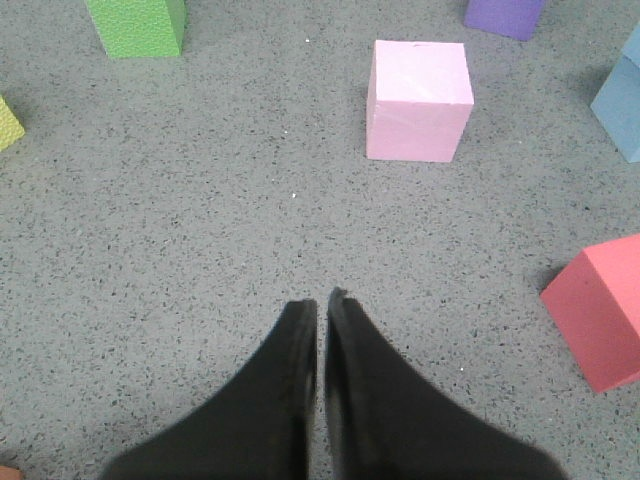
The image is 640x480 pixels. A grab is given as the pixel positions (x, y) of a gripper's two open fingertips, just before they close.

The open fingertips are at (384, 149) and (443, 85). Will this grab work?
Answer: No

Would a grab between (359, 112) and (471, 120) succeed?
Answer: Yes

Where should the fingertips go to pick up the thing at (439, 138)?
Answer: [[358, 96], [473, 120]]

